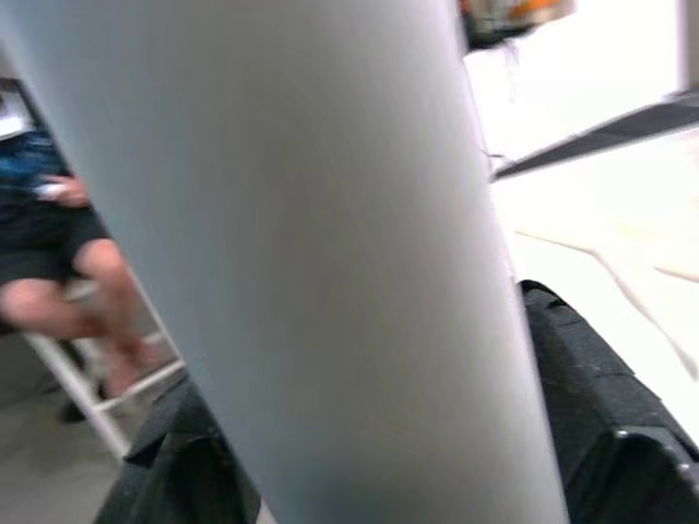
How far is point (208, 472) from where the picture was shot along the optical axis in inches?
2.52

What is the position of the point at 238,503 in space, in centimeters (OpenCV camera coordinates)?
(-1.7, 3.7, 6.7)

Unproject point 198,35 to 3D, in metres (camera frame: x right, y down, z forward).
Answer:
(-0.014, -0.020, 0.041)

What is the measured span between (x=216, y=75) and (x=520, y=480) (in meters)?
0.064

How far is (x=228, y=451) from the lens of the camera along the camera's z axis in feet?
0.211

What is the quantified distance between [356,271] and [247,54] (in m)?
0.025

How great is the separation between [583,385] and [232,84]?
5.9 centimetres

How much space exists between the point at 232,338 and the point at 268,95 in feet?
0.095

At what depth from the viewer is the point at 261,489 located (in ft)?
0.215

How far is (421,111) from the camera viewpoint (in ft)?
0.157

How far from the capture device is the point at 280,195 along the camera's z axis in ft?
0.152

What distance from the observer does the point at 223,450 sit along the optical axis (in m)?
0.064

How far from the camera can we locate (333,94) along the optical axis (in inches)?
1.71

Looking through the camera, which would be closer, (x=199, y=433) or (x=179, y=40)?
(x=179, y=40)

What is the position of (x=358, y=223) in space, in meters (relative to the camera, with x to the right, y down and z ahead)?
(0.001, -0.004, 0.048)

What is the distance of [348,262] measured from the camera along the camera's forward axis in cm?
5.0

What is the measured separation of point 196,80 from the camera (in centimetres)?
4.2
